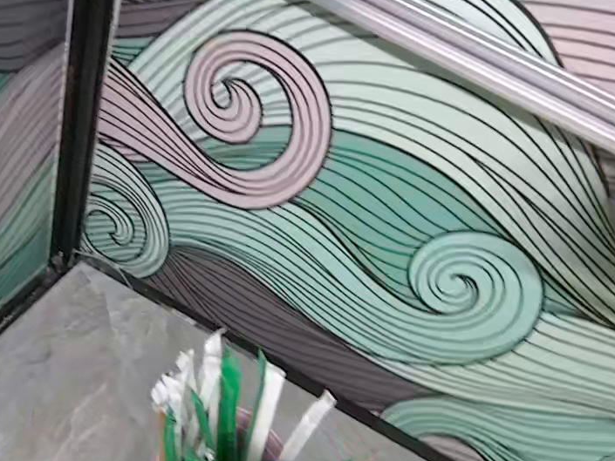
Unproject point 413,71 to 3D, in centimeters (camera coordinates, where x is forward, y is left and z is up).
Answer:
(55.1, -8.8, 12.8)

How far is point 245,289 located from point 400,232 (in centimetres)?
20.0

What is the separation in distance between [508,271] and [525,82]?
183 millimetres

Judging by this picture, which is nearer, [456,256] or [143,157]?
[456,256]

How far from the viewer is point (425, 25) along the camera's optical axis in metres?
0.51

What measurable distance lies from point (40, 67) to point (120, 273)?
26.8cm

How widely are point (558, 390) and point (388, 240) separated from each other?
23.8cm

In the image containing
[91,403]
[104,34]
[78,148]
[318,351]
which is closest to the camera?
[91,403]

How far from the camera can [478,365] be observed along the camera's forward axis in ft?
2.17

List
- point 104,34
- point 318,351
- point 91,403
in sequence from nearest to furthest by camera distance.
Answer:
point 91,403 < point 104,34 < point 318,351

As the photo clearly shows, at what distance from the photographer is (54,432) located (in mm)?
521

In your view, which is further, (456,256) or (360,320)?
(360,320)

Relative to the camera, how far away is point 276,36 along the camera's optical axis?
56.6 cm

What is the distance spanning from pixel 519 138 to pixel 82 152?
1.487 feet

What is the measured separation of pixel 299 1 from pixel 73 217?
1.202ft

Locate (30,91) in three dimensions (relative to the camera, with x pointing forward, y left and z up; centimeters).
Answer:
(55.2, 27.0, 12.4)

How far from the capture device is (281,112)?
23.56 inches

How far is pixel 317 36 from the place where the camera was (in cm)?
55.8

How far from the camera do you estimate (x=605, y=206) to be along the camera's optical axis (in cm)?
55.9

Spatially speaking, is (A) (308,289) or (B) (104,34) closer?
(B) (104,34)

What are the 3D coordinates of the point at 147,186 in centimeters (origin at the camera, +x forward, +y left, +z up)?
(68.0, 19.2, 4.5)

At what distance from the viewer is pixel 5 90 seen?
1.692 ft

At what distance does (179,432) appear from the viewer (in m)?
0.35
